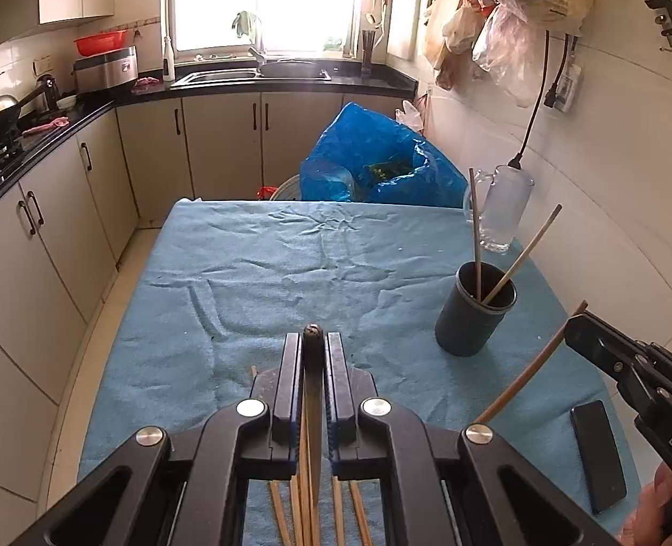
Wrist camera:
Question: What distance separates the spot at pixel (216, 88) from the camera in metres? Digits only.
Answer: 1.23

Question: Give the 3D distance separating the spot at pixel (216, 88) and the spot at pixel (278, 311). Report lengths in metres. Digits only.
Answer: 1.26

Question: how far apart the spot at pixel (174, 132) and the spot at pixel (97, 228)
Report lengths in metres. Digits only.
Answer: 0.58

Question: What is the distance between the camera and the spot at pixel (278, 311) in metres? Digits only.
Answer: 0.44

Question: How much farther from the camera is the spot at pixel (97, 228) than the spot at pixel (358, 157) in metres? Digits only.
Answer: 0.30

